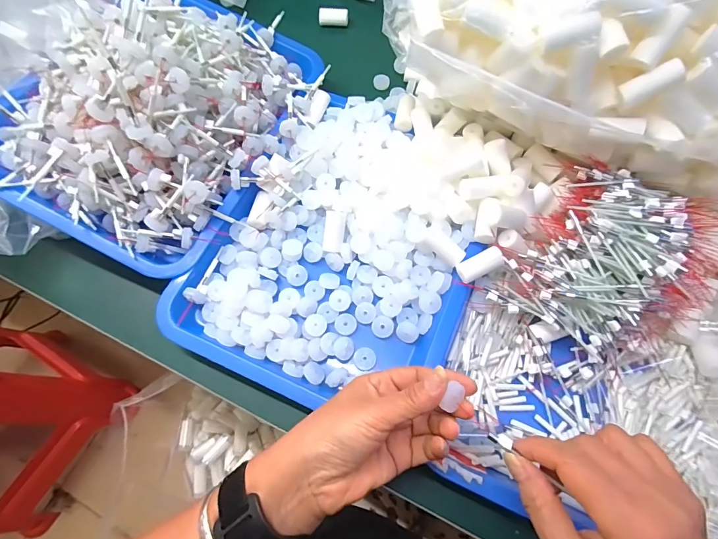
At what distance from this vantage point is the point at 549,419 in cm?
33.2

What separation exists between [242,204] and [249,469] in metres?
0.25

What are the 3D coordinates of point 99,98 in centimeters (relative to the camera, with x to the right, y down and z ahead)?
(-21.8, -14.3, 31.6)

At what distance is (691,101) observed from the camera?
0.955 feet

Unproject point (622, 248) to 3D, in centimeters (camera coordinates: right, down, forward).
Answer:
(22.1, -1.7, 31.6)

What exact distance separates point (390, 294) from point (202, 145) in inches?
9.30

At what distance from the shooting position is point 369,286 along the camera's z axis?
378 mm

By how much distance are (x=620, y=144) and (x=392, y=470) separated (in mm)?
332

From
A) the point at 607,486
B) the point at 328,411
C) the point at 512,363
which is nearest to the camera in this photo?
the point at 607,486

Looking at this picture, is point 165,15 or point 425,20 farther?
point 165,15

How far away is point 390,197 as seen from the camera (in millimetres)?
388

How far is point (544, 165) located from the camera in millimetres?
380

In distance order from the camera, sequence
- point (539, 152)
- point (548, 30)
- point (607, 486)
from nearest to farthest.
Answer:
point (607, 486), point (548, 30), point (539, 152)

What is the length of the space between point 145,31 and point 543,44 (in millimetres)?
353

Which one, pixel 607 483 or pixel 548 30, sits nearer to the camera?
pixel 607 483

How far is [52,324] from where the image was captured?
3.747 ft

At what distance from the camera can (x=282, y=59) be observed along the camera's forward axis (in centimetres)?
44.7

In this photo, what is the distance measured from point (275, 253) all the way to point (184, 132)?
141mm

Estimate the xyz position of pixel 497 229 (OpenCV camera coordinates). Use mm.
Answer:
(129, -37, 353)

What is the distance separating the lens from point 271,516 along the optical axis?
23.3 cm

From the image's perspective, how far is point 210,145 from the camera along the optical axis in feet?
1.24

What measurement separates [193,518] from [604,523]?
0.24 m

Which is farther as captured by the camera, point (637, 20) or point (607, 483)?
point (637, 20)
